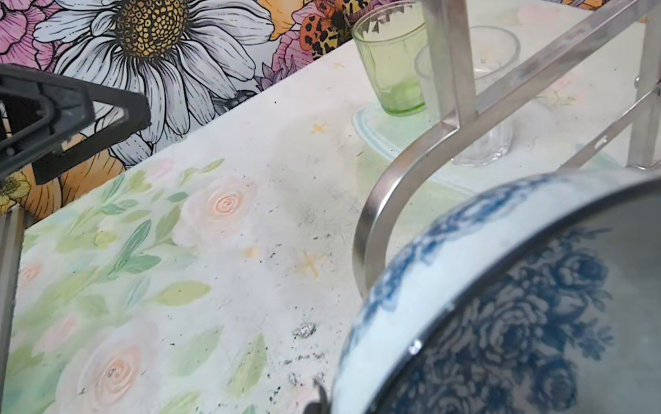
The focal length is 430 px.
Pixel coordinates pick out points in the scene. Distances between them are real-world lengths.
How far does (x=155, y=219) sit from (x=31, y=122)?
12.84 inches

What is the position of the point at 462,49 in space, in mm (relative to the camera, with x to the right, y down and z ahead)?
(53, -59, 169)

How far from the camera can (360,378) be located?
0.07 m

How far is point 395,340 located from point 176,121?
0.64 meters

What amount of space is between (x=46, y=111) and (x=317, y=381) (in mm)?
221

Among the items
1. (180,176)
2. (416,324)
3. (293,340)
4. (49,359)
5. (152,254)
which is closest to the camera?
(416,324)

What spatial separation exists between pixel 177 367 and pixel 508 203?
0.33 metres

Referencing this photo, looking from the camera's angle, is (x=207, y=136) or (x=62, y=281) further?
(x=207, y=136)

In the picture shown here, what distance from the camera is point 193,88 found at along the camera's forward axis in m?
0.64

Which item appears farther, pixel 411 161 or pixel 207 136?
pixel 207 136

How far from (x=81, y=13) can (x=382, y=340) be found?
1.987 feet

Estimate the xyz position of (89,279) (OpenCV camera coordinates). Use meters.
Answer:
(-0.246, 0.067, 0.452)

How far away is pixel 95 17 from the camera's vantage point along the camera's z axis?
0.54 m

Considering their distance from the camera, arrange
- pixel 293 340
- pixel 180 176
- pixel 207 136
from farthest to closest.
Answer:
pixel 207 136
pixel 180 176
pixel 293 340

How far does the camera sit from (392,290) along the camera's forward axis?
0.08 metres

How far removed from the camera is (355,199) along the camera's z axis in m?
0.41

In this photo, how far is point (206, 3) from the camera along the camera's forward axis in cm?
58.5

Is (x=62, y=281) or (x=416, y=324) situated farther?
(x=62, y=281)

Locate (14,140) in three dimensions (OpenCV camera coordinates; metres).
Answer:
(-0.118, -0.024, 0.163)

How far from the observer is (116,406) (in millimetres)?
339

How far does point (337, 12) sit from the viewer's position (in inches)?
26.71

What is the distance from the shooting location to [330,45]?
0.70m

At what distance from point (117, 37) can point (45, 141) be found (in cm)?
46.4
